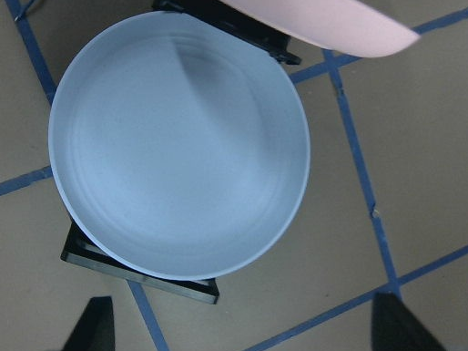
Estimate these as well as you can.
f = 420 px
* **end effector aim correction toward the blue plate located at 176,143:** left by 3.7cm, up by 4.6cm
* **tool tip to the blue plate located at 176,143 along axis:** 19.1cm
